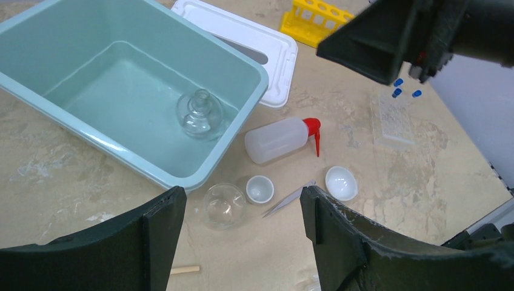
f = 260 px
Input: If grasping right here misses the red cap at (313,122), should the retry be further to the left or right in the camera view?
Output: Right.
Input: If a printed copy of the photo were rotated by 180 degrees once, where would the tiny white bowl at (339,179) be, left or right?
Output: Left.
